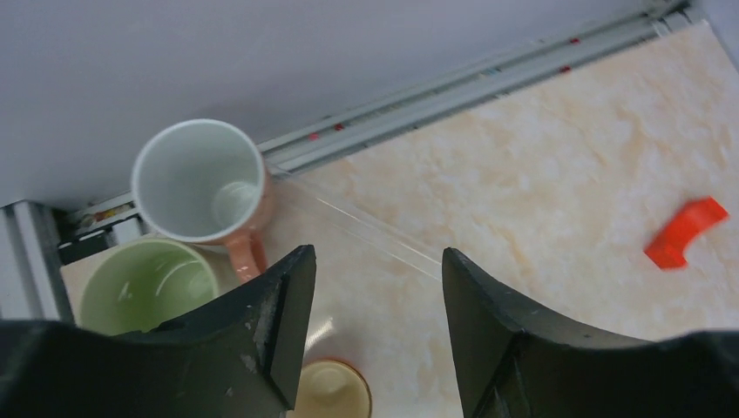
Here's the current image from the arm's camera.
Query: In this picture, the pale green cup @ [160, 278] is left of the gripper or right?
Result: left
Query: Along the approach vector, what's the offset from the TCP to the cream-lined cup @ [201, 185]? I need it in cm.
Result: 13.2
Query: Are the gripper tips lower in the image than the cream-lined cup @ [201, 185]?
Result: yes
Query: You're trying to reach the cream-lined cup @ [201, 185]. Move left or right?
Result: left
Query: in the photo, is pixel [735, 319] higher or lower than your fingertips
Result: lower
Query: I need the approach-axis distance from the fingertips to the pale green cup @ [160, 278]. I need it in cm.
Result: 7.3
